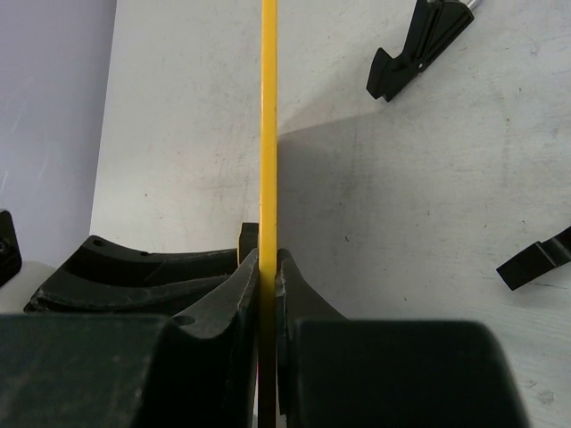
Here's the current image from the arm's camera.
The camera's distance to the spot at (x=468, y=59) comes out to 217 millimetres.
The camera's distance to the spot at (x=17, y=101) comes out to 655 millimetres.
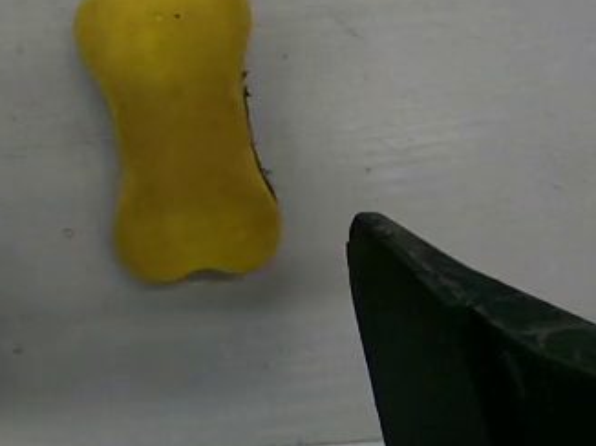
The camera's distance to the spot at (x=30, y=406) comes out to 200 millimetres.
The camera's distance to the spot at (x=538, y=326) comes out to 92 millimetres.
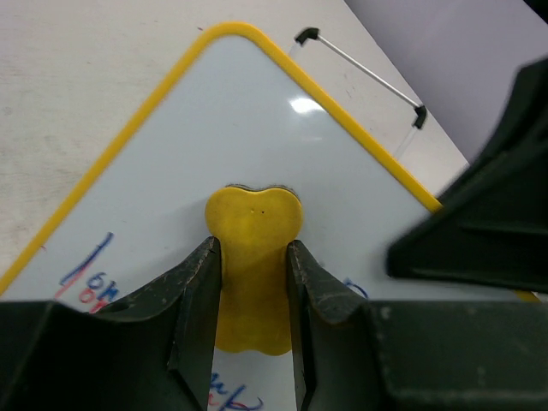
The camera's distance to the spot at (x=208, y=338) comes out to 116 millimetres.
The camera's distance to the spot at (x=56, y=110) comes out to 280 millimetres.
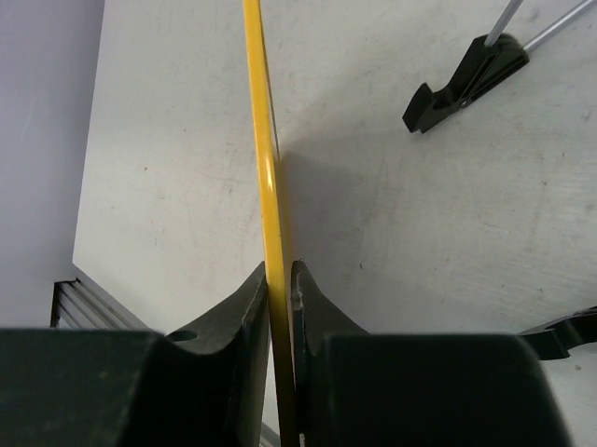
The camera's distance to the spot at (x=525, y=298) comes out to 205 millimetres.
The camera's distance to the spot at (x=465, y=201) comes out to 229 millimetres.
